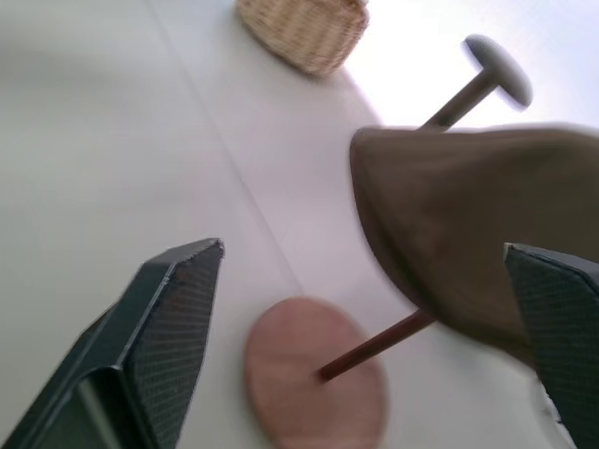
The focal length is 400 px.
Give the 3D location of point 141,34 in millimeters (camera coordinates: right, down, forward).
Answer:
(-182, -219, 464)

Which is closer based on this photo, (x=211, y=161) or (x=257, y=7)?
(x=211, y=161)

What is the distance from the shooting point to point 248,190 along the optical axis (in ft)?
1.380

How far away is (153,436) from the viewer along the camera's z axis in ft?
0.210

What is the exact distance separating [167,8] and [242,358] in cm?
46.4

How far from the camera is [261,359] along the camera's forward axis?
12.07 inches

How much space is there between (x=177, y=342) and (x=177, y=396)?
0.034ft

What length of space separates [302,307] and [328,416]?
0.093m

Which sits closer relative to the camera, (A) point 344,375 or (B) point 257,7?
(A) point 344,375

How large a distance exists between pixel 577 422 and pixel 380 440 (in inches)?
11.84

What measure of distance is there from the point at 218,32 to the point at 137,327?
1.965 ft

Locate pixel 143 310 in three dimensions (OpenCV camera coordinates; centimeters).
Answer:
(-2.5, 1.4, 6.4)

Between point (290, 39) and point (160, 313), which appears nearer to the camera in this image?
point (160, 313)

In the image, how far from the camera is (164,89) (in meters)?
0.432

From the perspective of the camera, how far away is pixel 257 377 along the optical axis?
295 mm

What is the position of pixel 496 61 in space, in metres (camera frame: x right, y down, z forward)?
(0.247, -0.204, 0.502)

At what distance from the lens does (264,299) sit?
35.1 cm

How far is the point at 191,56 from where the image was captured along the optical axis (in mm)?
500

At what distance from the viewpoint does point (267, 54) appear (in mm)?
623

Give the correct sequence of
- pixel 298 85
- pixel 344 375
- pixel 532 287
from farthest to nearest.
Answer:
pixel 298 85
pixel 344 375
pixel 532 287

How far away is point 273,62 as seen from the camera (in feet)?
2.037

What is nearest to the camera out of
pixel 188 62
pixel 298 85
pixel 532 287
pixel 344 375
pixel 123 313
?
pixel 123 313
